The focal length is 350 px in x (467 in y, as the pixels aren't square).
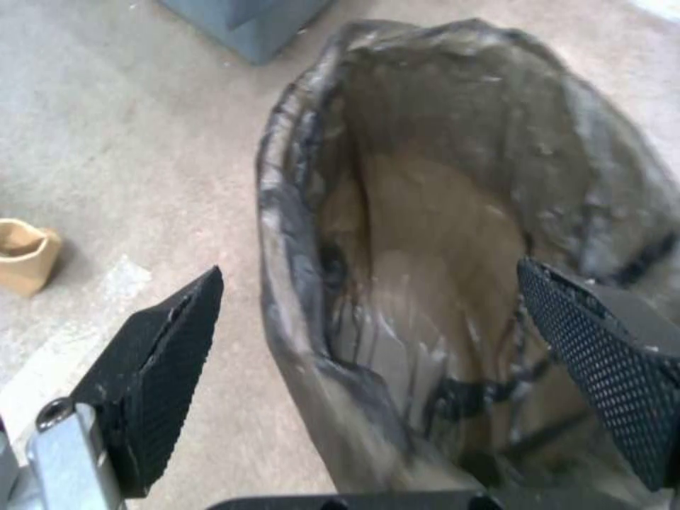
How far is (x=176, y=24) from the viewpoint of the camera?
65.1cm

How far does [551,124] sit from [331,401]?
0.237 metres

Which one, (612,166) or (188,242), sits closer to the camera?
(612,166)

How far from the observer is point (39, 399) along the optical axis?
1.172 ft

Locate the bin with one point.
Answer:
(454, 234)

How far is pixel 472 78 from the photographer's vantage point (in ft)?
0.876

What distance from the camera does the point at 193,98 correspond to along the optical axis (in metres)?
0.573

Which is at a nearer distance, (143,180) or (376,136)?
(376,136)

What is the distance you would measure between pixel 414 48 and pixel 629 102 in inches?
29.12

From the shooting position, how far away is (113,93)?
1.821 feet

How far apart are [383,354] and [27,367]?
387mm

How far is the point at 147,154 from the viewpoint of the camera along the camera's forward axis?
508 millimetres

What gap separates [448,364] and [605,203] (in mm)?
202

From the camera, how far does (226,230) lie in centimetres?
46.7

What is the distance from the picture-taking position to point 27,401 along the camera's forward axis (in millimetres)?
354

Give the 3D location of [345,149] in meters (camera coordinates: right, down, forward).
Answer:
(0.005, -0.066, 0.282)

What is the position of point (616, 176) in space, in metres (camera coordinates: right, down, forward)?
(0.192, -0.042, 0.236)
